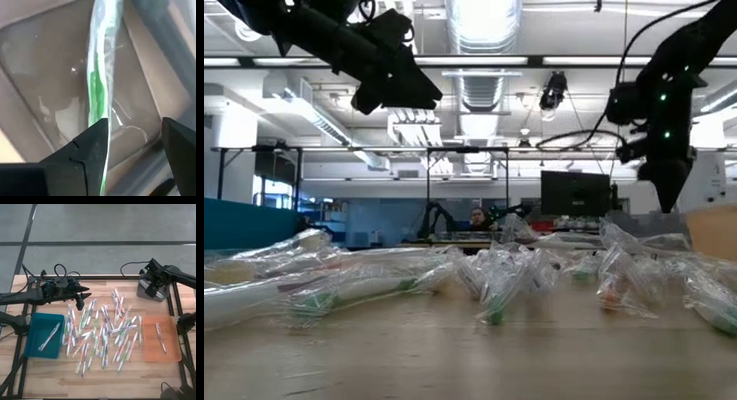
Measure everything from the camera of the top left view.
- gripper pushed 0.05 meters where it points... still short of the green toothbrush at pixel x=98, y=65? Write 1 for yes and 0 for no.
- 1
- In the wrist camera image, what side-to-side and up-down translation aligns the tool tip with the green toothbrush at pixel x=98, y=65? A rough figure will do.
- 0.03 meters to the left, 0.03 meters up
